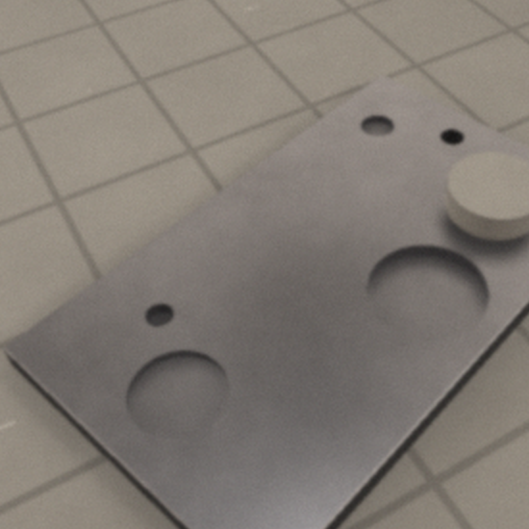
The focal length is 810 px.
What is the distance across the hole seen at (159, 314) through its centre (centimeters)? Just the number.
1.0
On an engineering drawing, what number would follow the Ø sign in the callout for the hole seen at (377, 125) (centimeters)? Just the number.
1.4
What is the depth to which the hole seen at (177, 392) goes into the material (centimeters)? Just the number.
0.4
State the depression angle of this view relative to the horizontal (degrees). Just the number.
49
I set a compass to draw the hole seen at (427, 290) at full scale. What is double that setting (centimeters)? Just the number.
4.3
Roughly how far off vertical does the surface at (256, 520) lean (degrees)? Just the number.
90
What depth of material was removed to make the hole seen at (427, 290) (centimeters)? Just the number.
0.6
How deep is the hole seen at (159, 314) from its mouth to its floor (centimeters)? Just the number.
0.5
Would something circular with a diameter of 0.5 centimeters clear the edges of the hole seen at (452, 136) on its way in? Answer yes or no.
yes
